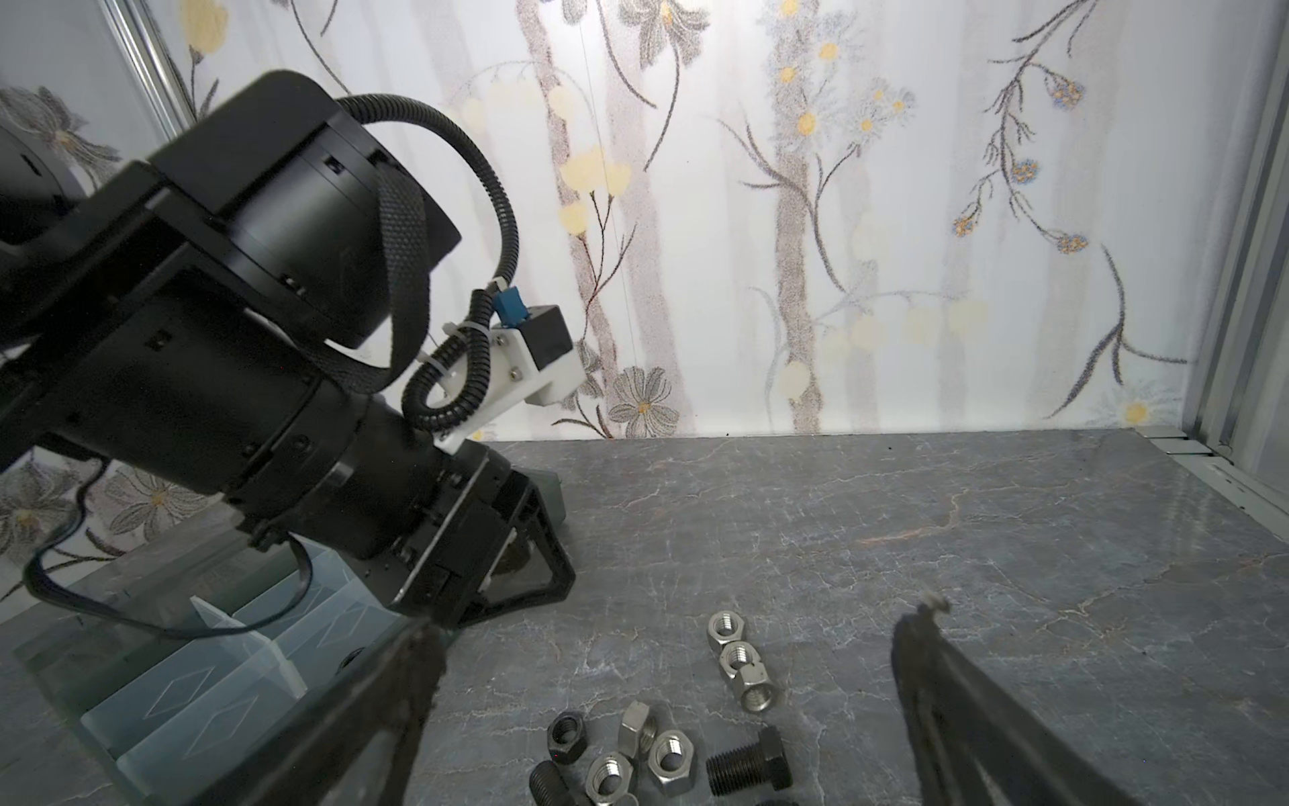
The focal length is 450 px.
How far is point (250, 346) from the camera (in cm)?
15.0
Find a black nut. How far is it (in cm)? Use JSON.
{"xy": [566, 734], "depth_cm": 27.7}
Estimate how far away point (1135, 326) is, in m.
0.456
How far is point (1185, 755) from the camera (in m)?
0.215
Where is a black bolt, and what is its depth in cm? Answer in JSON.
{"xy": [754, 765], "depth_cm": 22.9}
